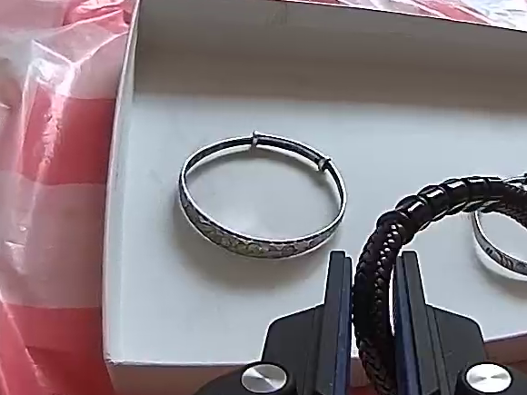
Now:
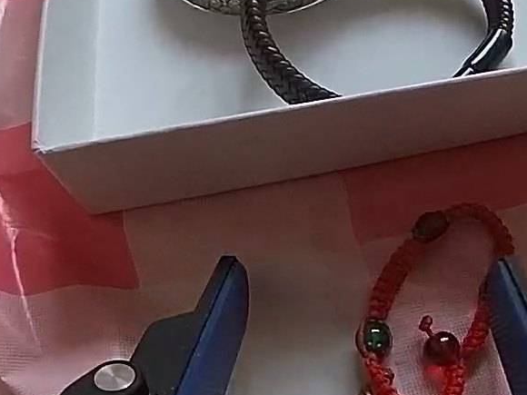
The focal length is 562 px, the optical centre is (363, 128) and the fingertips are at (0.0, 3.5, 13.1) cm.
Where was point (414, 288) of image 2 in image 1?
out of view
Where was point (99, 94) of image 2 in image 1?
[124, 299]
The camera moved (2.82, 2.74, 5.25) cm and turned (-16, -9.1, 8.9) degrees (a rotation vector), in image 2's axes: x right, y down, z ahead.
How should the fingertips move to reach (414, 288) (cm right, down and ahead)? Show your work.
In image 1: out of view, so can't triangulate
Estimated depth ≈ 12.9 cm
Right of the camera = (x - centre x) * depth / focal length = (414 - 363) * 12.9 / 562 = 1.2 cm
Down from the camera = (y - centre y) * depth / focal length = (288 - 128) * 12.9 / 562 = 3.7 cm
Offset = (right, down, depth) - fingertips = (1.2, 3.7, 12.9) - (0.0, 3.5, 13.1) = (1.2, 0.2, -0.2) cm
Between the fingers? yes
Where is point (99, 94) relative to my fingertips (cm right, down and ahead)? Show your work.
In image 1: (124, 299)
Lens distortion: significant, but it mostly cancels in the depth
Without the rotation = (124, 299) rotated by (16, 9.1, -8.9) degrees = (247, 158)
Shift in x = 247 - 99 = 148 px
Pixels from centre = 247 - 363 = -116 px
Depth = (focal length * move right - pixels from centre * move ahead) / shift = (562 * 2.82 - (-116) * 5.25) / 148 = (1584.84 - (-609)) / 148 = 2193.84 / 148 = 14.8 cm
Right of the camera ≈ -7.6 cm
Down from the camera ≈ -1.0 cm
Offset = (right, down, depth) - fingertips = (-7.6, -1.0, 14.8) - (0.0, 3.5, 13.1) = (-7.6, -4.5, 1.7) cm
Between the fingers? no
